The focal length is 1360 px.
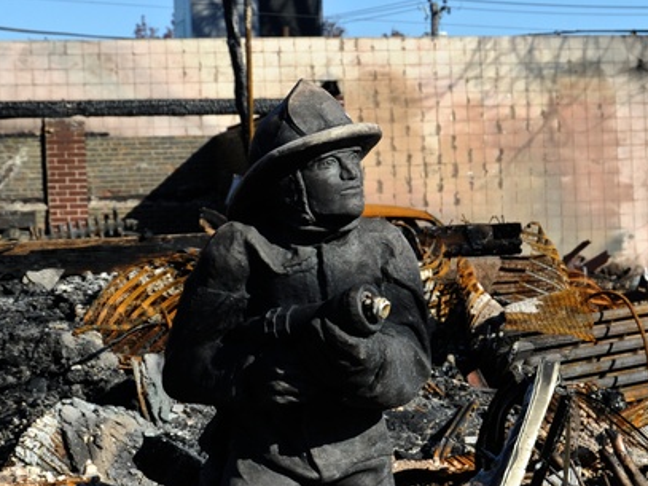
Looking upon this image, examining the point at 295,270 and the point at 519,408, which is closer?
the point at 295,270

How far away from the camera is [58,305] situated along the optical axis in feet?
34.0

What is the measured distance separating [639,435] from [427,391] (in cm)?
200

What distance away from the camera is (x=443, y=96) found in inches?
728

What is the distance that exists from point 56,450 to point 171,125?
1035 centimetres

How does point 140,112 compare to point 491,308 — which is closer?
point 491,308

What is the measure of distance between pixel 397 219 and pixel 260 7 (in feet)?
39.1

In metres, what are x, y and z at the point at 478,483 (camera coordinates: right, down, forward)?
(0.72, 1.12, 6.25)

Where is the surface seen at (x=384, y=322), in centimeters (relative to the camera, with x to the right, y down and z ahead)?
(17, 22, 368)

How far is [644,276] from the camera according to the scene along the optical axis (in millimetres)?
15135

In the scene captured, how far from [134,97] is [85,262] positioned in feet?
22.6

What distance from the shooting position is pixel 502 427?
6.13 meters

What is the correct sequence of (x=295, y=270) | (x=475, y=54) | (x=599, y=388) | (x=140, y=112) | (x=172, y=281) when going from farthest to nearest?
1. (x=475, y=54)
2. (x=140, y=112)
3. (x=172, y=281)
4. (x=599, y=388)
5. (x=295, y=270)

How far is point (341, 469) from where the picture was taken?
362 centimetres

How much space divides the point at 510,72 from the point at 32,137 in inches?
254

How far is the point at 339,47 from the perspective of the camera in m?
18.3

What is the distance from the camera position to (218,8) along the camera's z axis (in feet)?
103

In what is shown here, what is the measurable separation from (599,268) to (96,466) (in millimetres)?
9391

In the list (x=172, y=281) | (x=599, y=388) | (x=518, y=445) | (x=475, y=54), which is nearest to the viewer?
(x=518, y=445)

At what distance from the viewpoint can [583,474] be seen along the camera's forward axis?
6.72 m

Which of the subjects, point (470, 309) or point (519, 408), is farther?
point (470, 309)

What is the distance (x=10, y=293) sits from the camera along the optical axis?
35.3ft

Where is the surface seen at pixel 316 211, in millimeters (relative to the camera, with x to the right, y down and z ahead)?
(-20, -85, 3655)
